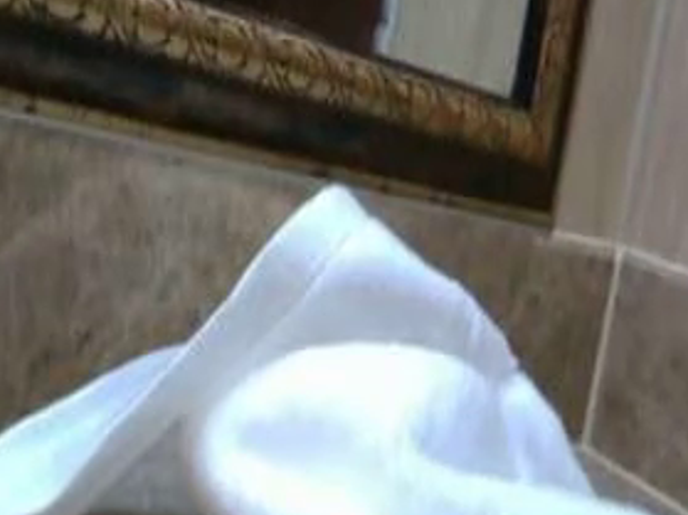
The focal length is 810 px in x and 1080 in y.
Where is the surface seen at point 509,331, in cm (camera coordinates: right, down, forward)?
(10.8, 3.6, 51.6)

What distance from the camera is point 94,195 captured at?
0.38 m

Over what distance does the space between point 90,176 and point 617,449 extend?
37.0 centimetres

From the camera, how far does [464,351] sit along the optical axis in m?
0.33

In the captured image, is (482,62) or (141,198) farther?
(482,62)

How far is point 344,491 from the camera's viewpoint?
275 millimetres

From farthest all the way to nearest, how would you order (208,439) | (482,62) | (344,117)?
(482,62), (344,117), (208,439)

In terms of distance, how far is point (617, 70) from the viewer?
1.849 ft

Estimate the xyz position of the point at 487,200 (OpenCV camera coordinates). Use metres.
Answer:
(0.090, -0.026, 0.497)

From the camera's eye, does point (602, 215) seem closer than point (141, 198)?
No

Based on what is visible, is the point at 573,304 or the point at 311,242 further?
the point at 573,304

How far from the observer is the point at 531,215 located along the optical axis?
0.52 m

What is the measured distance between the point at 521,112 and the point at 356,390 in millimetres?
249

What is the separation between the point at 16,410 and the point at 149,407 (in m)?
0.11

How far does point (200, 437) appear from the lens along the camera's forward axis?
0.29 meters

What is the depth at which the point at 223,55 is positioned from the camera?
394 mm

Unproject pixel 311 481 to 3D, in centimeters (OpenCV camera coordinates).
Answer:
(-1.1, 5.8, 27.8)

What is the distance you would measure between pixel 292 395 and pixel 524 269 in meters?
0.27

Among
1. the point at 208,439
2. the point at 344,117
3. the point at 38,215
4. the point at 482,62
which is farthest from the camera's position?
the point at 482,62

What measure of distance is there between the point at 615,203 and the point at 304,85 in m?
0.27

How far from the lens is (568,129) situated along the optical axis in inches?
20.34

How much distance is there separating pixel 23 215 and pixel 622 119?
402 millimetres

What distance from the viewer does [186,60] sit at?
1.271 feet
